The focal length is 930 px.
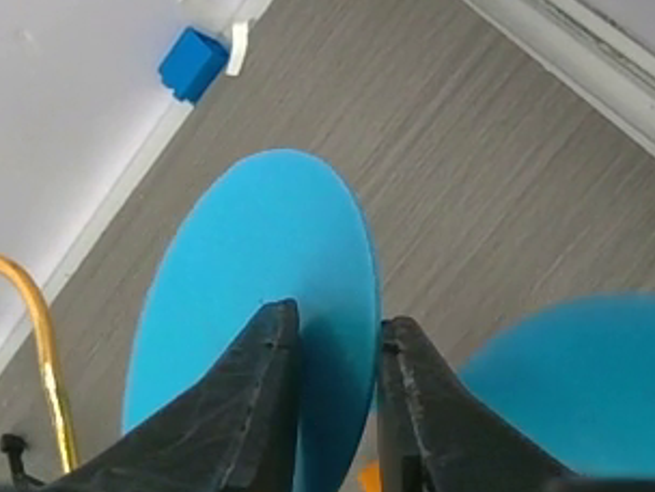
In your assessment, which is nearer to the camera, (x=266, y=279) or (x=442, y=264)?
(x=266, y=279)

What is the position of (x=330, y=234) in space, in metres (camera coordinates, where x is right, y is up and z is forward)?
(0.001, 0.002, 0.153)

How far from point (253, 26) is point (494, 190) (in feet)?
0.71

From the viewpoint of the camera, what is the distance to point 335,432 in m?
0.13

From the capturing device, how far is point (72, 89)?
24.08 inches

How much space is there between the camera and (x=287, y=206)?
0.17 metres

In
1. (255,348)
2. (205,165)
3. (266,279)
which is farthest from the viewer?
(205,165)

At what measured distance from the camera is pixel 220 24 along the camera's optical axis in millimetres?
640

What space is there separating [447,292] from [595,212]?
0.308 ft

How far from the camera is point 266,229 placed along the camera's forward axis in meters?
0.17

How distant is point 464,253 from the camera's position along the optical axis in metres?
0.52

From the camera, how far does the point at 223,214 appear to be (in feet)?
0.59

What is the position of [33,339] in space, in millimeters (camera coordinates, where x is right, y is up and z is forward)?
(-219, -70, 705)

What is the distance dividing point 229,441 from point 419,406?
0.02 m

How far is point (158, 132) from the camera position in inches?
26.21

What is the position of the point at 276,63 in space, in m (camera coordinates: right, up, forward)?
(-0.033, 0.120, 0.610)

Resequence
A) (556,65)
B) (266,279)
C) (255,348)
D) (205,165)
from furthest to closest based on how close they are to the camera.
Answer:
(205,165), (556,65), (266,279), (255,348)

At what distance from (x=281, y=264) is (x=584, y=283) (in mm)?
348

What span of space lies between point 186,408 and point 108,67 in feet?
1.80

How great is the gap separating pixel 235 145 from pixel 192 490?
55.0 centimetres

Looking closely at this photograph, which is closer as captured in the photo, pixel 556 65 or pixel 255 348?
pixel 255 348

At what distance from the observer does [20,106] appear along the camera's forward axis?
59.5cm
